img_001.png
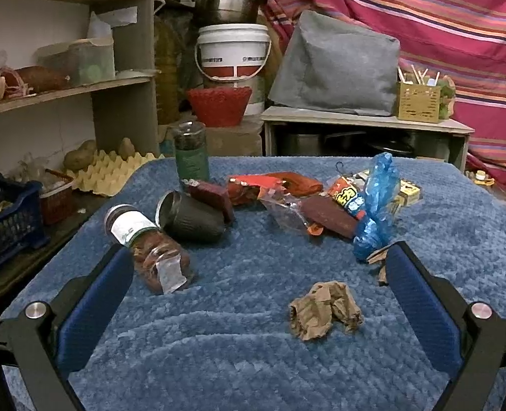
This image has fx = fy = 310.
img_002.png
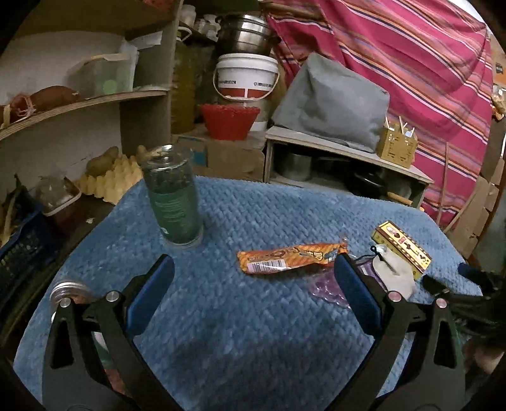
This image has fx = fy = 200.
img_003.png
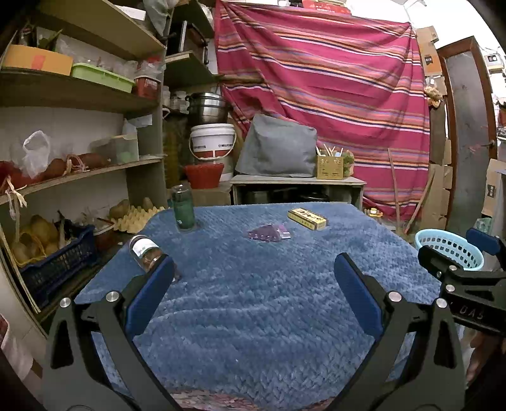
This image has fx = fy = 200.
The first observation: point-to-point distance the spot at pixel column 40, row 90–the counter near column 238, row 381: 65.0cm.
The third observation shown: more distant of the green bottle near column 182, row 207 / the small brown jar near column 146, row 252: The green bottle.
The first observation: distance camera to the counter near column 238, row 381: 21.6cm.
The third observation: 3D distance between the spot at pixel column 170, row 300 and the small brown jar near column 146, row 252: 10.9cm.
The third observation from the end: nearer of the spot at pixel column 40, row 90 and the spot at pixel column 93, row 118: The spot at pixel column 40, row 90.
